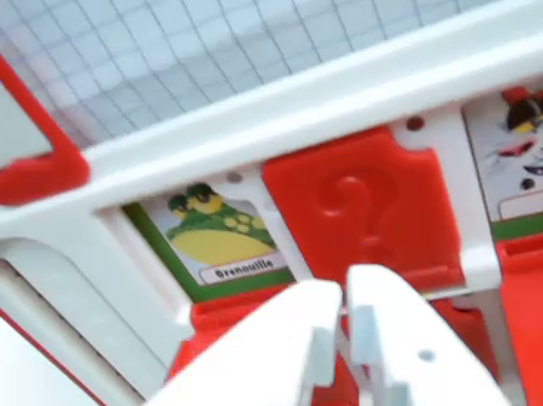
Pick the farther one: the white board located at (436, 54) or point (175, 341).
Point (175, 341).
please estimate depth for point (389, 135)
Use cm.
7.9 centimeters.
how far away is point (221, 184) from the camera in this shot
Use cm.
9.0 centimeters.
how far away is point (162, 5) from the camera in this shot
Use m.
0.073 meters.
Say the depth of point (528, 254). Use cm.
8.6 centimeters.
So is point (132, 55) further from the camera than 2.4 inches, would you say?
Yes.
